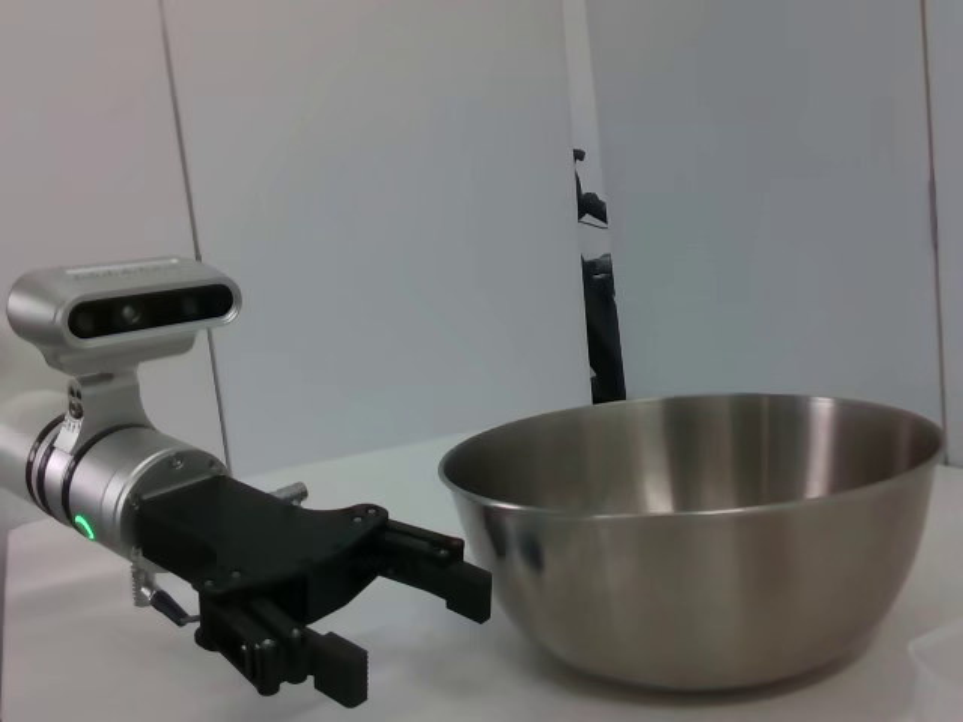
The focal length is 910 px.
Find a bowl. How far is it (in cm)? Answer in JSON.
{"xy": [686, 542], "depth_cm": 34.8}
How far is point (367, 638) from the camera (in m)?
0.504
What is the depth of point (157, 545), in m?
0.382
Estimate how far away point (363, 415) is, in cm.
92.3
